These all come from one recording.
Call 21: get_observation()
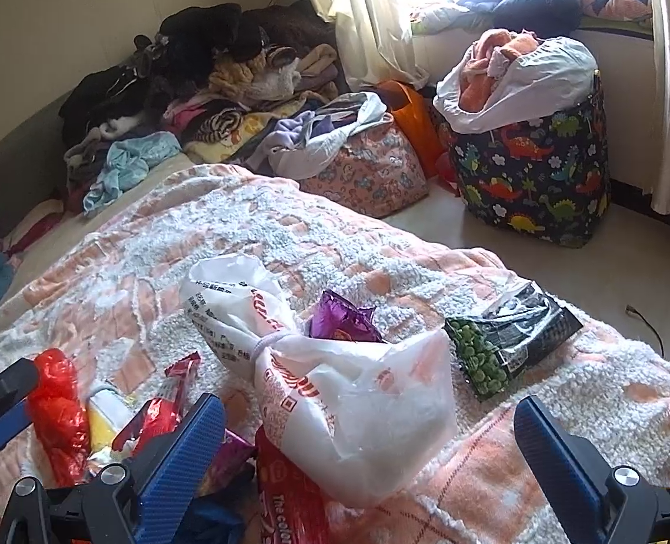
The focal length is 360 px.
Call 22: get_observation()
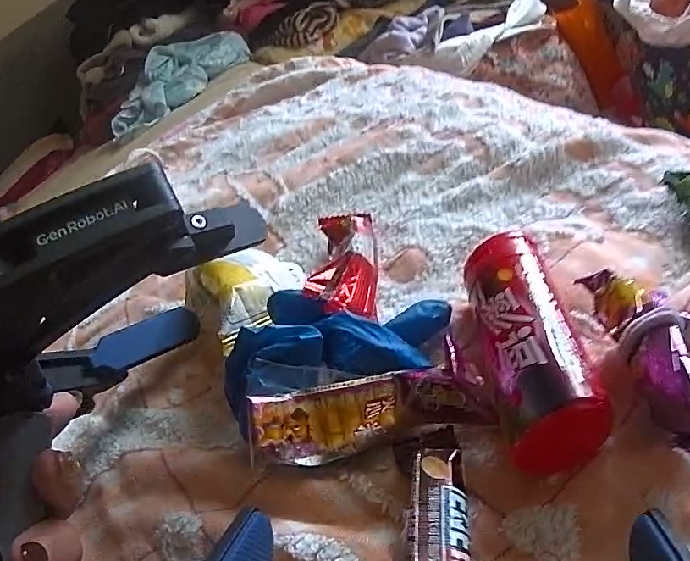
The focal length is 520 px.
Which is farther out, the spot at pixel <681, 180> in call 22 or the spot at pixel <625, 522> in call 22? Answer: spot at pixel <681, 180> in call 22
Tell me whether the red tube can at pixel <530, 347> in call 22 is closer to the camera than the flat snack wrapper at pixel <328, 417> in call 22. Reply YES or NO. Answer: YES
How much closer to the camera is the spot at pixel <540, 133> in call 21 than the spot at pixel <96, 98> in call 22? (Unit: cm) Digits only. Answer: 64
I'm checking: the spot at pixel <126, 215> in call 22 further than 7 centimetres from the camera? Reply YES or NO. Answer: YES
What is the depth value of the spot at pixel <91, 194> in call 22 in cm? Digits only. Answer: 13
